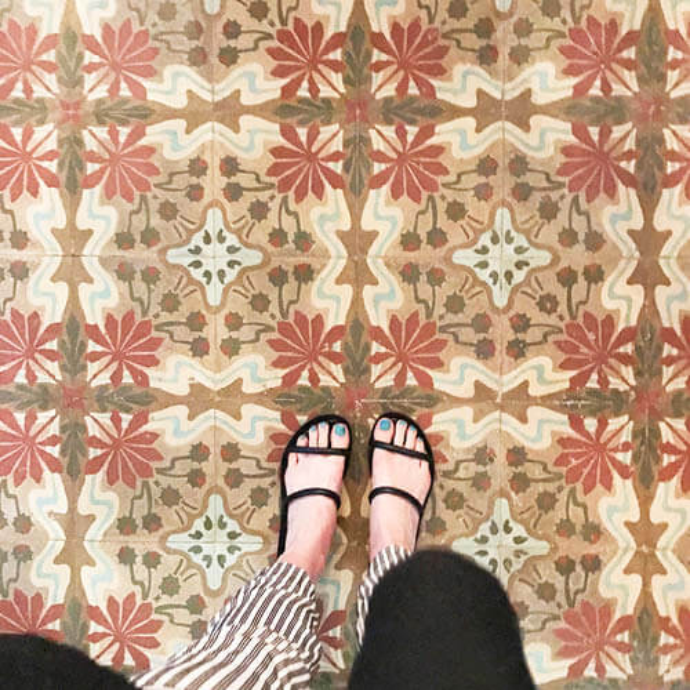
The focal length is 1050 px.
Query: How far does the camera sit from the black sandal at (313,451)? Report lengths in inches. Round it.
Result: Close to 56 in.
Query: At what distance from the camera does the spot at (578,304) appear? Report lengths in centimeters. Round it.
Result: 143 cm from the camera.
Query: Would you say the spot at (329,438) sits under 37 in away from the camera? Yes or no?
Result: No
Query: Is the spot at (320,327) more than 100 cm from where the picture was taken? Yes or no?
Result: Yes
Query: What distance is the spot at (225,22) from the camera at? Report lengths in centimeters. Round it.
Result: Roughly 143 cm from the viewpoint.
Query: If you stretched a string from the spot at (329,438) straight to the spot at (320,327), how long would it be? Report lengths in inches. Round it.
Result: About 6 in, straight-line.
